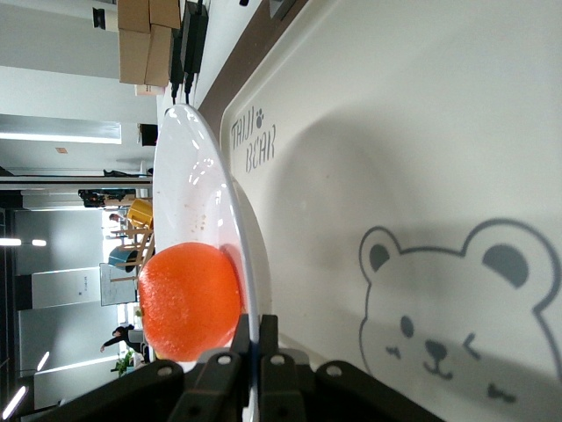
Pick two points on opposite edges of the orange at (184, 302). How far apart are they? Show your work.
True size ≈ 5.8 cm
Edges: (140, 308), (240, 295)
Apparent size = √((240 - 140)² + (308 - 295)²) = 101 px
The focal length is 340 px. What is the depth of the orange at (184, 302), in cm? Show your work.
Depth = focal length × true size / apparent size = 340 × 5.8 / 101 = 19.5 cm
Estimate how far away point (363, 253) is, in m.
0.19
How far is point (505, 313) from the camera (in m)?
0.12
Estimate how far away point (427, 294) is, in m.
0.15
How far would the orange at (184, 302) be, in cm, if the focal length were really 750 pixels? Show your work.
Depth = focal length × true size / apparent size = 750 × 5.8 / 101 = 43.1 cm
